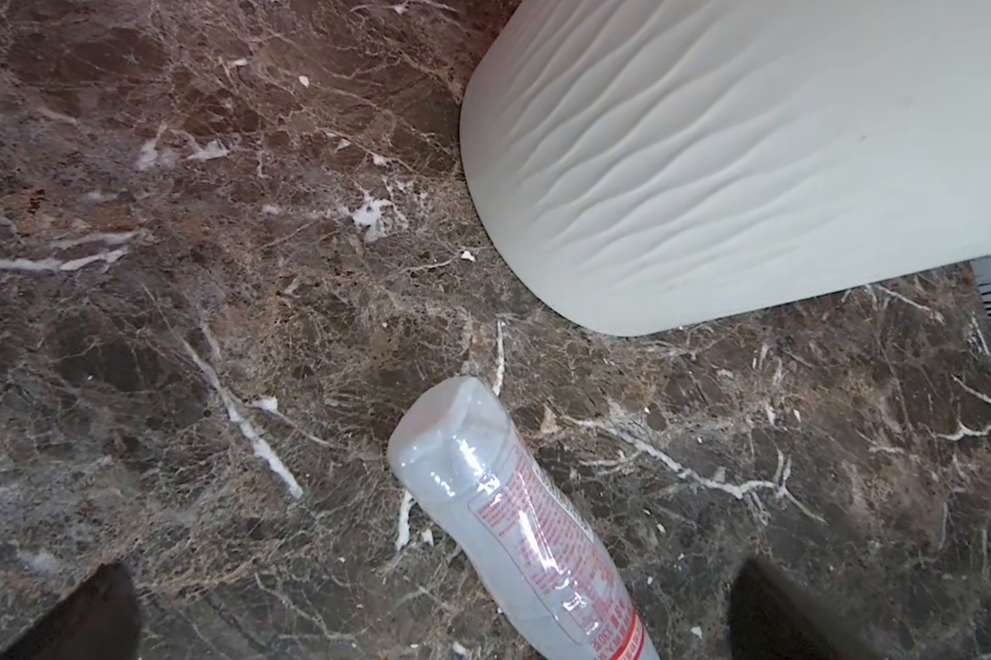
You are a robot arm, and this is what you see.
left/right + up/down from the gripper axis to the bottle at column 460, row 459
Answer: right by 12 millimetres / down by 96 millimetres
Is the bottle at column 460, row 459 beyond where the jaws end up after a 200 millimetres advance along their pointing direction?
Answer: no
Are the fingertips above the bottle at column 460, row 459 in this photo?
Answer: no
